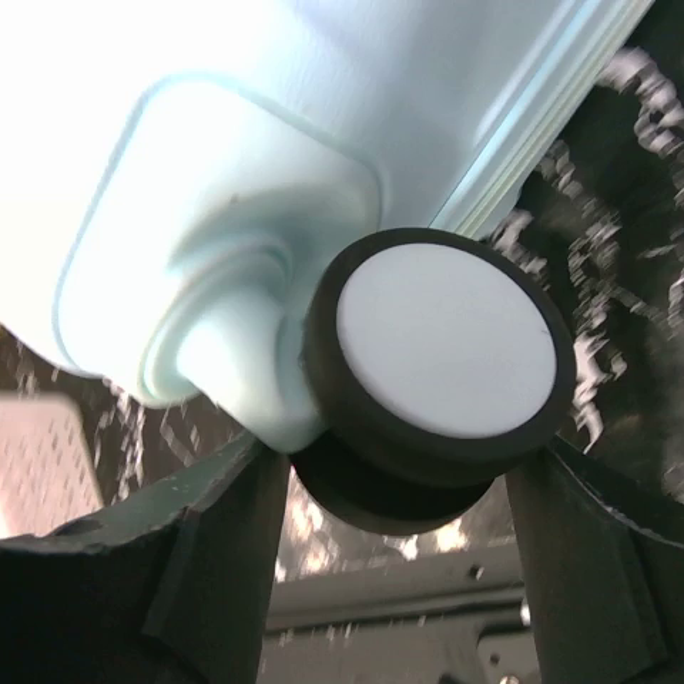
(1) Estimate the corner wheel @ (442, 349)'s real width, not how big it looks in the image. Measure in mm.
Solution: About 51 millimetres
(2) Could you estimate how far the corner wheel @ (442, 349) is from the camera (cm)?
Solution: About 10.4 centimetres
